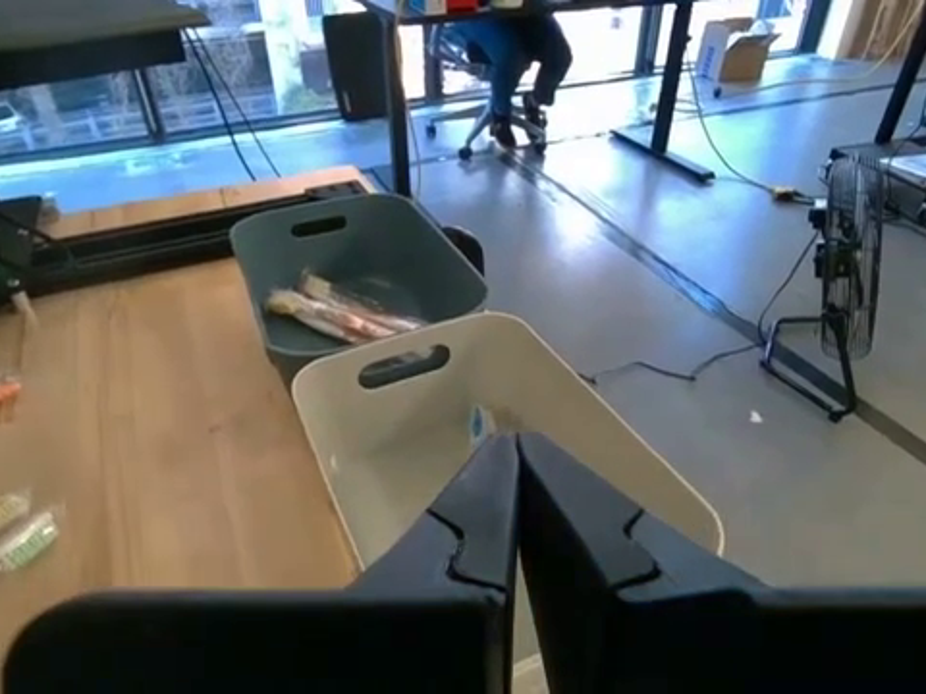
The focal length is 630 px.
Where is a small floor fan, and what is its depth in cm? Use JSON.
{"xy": [847, 214], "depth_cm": 158.8}
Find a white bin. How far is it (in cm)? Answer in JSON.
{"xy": [388, 432], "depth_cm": 38.1}
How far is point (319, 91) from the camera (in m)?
3.44
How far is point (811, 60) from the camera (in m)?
4.69
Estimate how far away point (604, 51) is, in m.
3.83
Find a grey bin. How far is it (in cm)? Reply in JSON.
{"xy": [363, 240], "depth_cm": 53.2}
